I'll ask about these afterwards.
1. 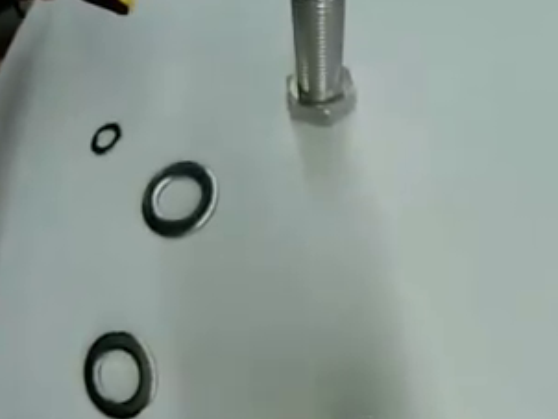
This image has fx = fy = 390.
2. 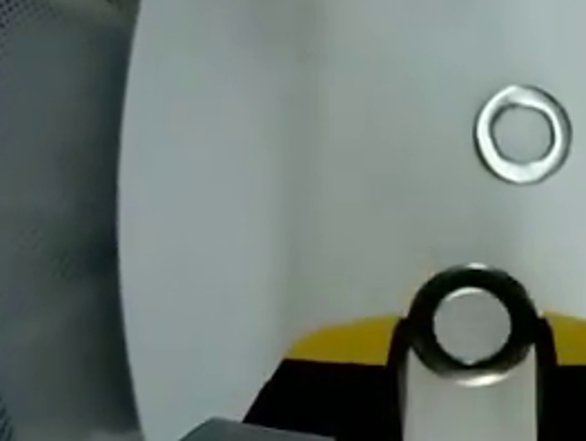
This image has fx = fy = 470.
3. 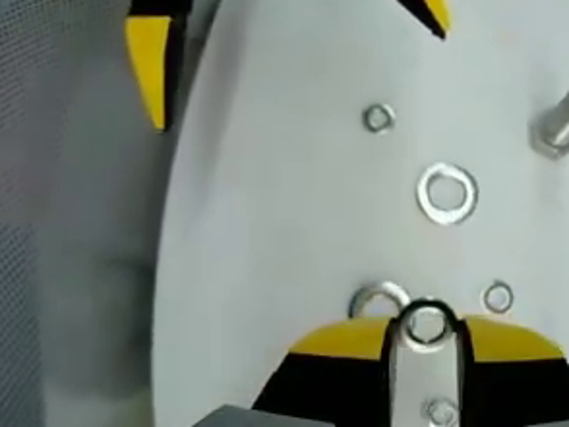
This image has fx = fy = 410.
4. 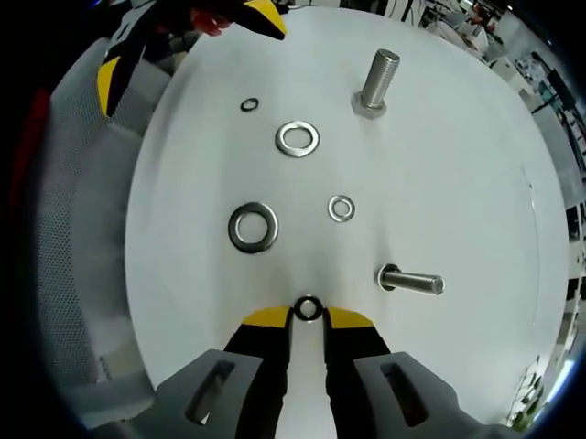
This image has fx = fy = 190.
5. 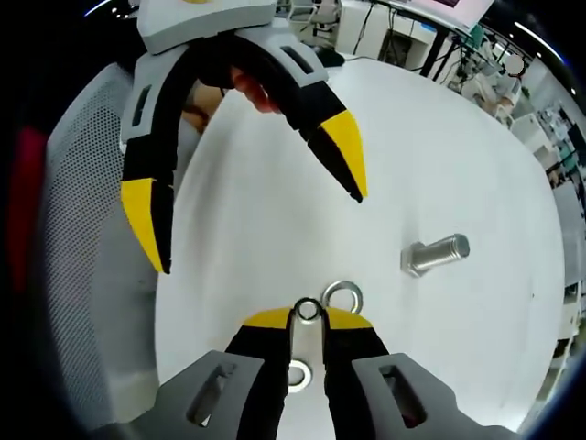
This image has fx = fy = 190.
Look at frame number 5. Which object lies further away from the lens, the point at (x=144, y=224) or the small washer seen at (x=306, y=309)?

small washer seen at (x=306, y=309)

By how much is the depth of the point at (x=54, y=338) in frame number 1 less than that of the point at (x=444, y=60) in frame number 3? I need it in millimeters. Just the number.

87

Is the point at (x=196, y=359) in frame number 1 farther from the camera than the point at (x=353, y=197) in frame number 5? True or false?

True.

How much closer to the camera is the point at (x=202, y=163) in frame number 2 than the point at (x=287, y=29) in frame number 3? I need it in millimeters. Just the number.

78

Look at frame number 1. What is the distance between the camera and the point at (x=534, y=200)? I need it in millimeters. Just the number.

150

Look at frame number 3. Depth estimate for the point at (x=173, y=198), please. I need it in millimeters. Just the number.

261

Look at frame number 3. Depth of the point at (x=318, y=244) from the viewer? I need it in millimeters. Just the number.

232

